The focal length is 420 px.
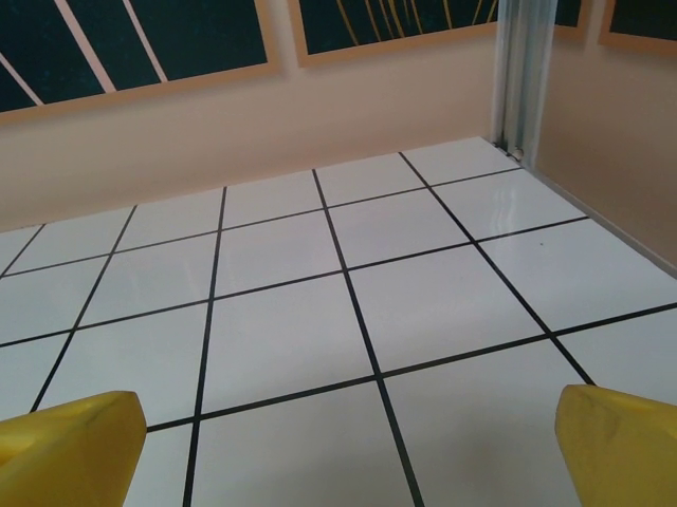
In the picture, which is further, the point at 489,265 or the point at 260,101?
the point at 260,101

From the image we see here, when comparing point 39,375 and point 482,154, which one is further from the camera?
point 482,154

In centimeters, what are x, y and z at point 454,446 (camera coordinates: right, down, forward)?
(5.3, 8.6, 19.0)

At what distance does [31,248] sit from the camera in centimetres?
40.9

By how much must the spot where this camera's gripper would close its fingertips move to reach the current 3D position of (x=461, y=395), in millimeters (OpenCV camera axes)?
(60, 35, 118)

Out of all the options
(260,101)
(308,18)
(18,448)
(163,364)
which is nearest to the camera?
(18,448)

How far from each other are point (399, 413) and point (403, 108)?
37.4 centimetres

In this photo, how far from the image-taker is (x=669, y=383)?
200 mm

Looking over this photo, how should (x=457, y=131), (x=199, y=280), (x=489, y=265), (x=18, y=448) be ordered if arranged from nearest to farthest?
1. (x=18, y=448)
2. (x=489, y=265)
3. (x=199, y=280)
4. (x=457, y=131)

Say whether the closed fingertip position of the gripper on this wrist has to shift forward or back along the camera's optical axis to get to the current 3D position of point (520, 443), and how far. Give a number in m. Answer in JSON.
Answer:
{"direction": "forward", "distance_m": 0.094}

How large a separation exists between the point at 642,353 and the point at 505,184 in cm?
20.4

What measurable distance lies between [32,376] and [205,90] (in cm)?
31.3

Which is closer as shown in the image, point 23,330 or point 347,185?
point 23,330

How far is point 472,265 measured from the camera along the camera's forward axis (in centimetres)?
29.4

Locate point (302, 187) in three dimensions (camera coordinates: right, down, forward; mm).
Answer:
(-38, -73, 436)

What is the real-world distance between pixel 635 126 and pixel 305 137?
31.7cm

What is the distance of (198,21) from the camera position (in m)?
0.406

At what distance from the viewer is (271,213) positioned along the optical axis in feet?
1.308

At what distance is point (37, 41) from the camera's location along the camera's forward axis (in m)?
0.394

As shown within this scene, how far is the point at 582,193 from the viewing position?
0.413m

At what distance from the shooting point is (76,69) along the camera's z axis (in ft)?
1.348

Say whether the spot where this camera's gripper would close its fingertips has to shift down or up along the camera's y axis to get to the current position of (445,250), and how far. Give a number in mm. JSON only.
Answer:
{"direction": "up", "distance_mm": 40}

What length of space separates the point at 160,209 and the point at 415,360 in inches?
12.95

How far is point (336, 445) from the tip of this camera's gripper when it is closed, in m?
0.119

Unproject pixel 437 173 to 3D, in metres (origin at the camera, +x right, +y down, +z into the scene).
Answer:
(0.100, -0.085, 0.420)

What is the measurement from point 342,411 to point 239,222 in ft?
0.764

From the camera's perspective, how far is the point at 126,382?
248 millimetres
